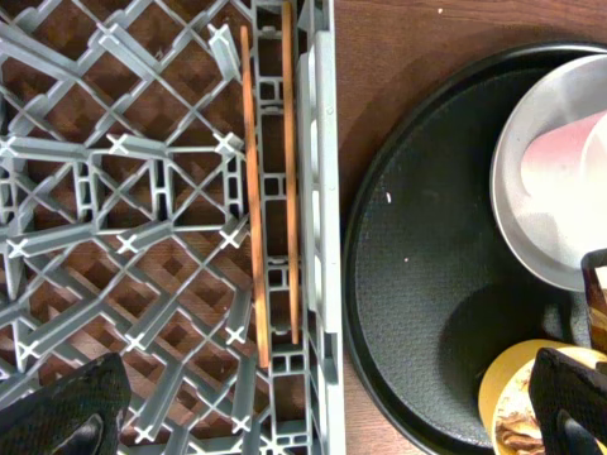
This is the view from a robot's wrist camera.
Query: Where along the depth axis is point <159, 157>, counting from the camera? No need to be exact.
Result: ~27 centimetres
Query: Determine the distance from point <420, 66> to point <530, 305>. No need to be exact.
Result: ~22 centimetres
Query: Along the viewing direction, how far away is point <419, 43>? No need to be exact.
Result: ~31 centimetres
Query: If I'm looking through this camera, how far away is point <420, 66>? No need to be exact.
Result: ~31 centimetres
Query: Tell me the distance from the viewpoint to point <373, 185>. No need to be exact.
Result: ~31 centimetres
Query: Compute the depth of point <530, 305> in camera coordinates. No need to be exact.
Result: ~34 centimetres
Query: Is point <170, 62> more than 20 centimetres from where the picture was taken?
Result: Yes
